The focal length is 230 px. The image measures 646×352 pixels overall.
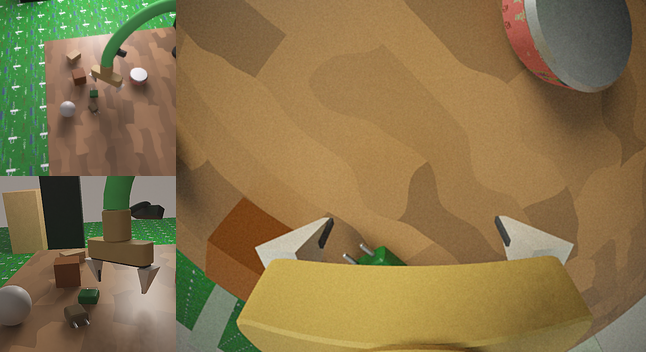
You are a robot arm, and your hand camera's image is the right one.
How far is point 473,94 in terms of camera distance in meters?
0.131

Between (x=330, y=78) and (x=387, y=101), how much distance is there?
0.122ft

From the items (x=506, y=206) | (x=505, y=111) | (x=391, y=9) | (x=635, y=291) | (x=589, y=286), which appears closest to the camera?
(x=391, y=9)

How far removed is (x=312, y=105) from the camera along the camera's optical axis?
0.128 m

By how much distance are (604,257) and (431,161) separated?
11.14 inches

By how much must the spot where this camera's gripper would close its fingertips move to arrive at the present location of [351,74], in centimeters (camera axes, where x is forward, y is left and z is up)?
(-2.9, 3.6, 8.8)

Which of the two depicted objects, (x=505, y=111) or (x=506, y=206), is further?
(x=506, y=206)

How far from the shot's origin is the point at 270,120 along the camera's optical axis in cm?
13.0

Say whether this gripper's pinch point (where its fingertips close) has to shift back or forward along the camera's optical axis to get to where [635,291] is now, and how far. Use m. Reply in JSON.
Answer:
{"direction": "forward", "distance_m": 0.179}

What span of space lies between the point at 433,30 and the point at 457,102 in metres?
0.045

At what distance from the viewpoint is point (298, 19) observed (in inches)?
4.07

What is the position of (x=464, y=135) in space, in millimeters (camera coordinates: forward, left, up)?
(143, -33, 25)

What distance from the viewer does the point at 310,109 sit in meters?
0.130

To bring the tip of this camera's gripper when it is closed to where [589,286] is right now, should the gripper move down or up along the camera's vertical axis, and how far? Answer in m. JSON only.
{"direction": "down", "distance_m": 0.139}

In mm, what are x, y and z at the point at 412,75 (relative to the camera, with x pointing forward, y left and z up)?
(124, -1, 57)

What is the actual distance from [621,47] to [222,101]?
25.7cm

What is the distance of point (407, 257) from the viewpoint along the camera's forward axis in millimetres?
189

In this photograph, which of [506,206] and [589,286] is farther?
[589,286]

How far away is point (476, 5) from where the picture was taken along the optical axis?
106 mm

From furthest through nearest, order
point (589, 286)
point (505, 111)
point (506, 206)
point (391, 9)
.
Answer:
point (589, 286) > point (506, 206) > point (505, 111) > point (391, 9)

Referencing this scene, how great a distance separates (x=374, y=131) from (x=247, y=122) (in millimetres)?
89

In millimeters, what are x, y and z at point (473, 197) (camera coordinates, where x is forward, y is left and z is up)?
(164, -45, -15)

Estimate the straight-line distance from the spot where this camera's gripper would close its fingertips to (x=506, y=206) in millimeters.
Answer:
74

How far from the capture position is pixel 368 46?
0.378ft

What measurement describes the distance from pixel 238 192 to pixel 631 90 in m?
0.337

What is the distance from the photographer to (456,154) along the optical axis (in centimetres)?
14.8
